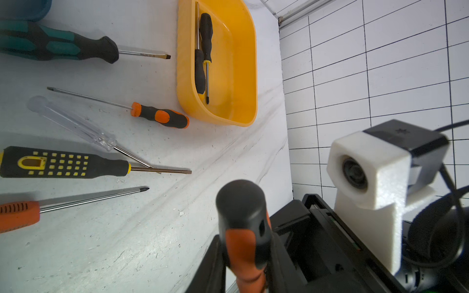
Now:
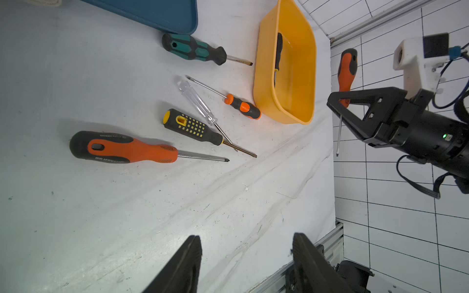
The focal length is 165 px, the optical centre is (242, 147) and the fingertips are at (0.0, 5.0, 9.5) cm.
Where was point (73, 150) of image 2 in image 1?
out of view
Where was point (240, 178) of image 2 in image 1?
[170, 204]
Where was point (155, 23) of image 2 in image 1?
out of view
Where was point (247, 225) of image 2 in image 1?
[187, 254]
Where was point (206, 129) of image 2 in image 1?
[92, 163]
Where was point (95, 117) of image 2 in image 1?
out of view
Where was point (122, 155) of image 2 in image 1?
out of view
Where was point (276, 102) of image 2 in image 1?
[203, 108]
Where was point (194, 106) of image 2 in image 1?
[70, 130]
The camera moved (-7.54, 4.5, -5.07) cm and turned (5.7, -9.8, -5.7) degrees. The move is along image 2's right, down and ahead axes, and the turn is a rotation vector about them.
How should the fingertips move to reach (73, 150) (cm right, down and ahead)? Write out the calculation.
Same point in image 1: out of view, so can't triangulate
Depth ≈ 15.4 cm
Right of the camera = (x − centre x) × depth ÷ focal length = (73 − 242) × 15.4 ÷ 165 = -15.8 cm
Down from the camera = (y − centre y) × depth ÷ focal length = (150 − 147) × 15.4 ÷ 165 = 0.3 cm
From the fingertips = (right, down, depth) − fingertips = (-15.8, 0.3, 15.4) − (0.0, 5.0, 9.5) = (-15.8, -4.7, 5.9) cm
Between the fingers? no
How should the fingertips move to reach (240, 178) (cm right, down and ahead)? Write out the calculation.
Same point in image 1: (170, 204)
Lens distortion: small
Without the rotation = (170, 204) rotated by (-5.7, 9.8, 5.7) degrees = (194, 213)
Shift in x = 194 − 240 = -46 px
Pixels from centre = 194 − 242 = -48 px
Depth = (focal length × move right − pixels from centre × move ahead) ÷ shift = (165 × (-7.54) − (-48) × (-5.07)) ÷ (-46) = (-1244.1 − 243.36) ÷ (-46) = -1487.46 ÷ (-46) = 32.3 cm
Right of the camera ≈ -0.3 cm
Down from the camera ≈ 5.7 cm
From the fingertips = (right, down, depth) − fingertips = (-0.3, 5.7, 32.3) − (0.0, 5.0, 9.5) = (-0.3, 0.7, 22.8) cm
Between the fingers? no
